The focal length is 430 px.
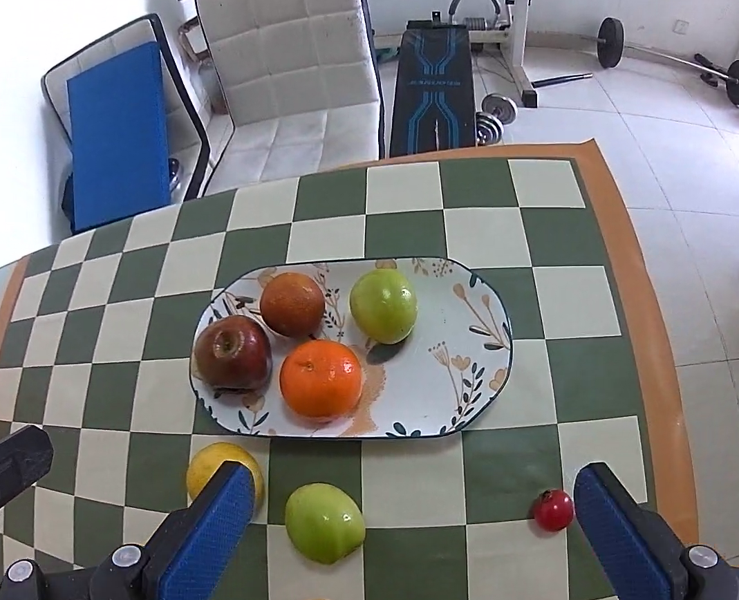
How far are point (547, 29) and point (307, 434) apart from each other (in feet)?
7.588

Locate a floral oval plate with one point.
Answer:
[457, 363]

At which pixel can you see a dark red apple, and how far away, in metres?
(231, 352), 0.310 metres

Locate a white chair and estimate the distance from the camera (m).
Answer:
[291, 66], 0.920 m

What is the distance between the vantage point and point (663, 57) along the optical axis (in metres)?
1.693

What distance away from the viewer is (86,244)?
0.503 meters

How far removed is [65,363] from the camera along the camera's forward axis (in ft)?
1.355

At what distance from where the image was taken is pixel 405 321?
0.321 m

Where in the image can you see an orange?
[321,379]

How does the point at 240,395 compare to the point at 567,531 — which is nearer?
the point at 567,531

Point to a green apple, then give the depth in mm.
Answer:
[384, 306], 319 mm

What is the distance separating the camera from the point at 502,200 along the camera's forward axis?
1.371 feet

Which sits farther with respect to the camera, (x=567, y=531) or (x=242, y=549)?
(x=242, y=549)

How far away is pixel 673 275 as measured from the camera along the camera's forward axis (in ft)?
3.625

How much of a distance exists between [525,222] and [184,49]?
6.107 ft

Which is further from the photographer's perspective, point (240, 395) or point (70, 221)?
point (70, 221)

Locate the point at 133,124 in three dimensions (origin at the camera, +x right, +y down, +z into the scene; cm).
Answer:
(-56.9, -43.1, 84.5)

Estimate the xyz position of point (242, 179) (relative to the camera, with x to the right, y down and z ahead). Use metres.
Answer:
(-0.297, -0.283, 0.934)

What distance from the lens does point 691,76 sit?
1.679 m

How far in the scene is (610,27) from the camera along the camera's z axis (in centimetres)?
152.5

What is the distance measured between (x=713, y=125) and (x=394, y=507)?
2267 mm

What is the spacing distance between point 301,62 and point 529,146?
0.697 m
